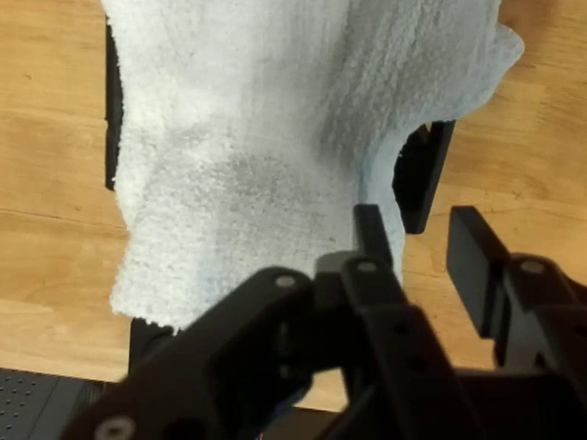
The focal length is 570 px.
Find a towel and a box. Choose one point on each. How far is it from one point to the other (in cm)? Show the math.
Towel: pixel (281, 70), depth ≈ 18.4 cm
Box: pixel (424, 181), depth ≈ 23.1 cm
Offset in the image plane ≈ 6.7 cm
Depth offset = 23.1 − 18.4 = 4.7 cm
Straight-line distance = √(offset in the image plane² + depth offset²) = √(6.7² + 4.7²) = 8.2 cm
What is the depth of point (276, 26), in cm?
18.2
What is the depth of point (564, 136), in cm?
36.5
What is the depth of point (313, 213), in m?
0.18
